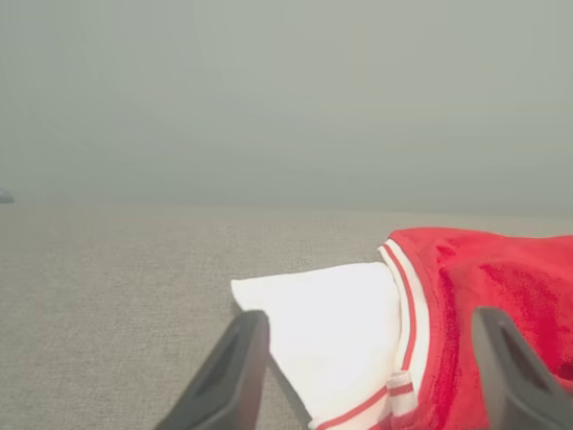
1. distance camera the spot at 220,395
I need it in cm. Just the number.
8.2
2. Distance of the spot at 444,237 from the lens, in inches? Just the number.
12.7
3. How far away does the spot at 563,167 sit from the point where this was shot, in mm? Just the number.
757
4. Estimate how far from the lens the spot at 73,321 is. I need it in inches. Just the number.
11.9
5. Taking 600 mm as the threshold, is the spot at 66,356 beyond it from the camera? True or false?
false
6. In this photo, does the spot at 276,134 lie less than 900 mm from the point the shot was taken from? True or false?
true
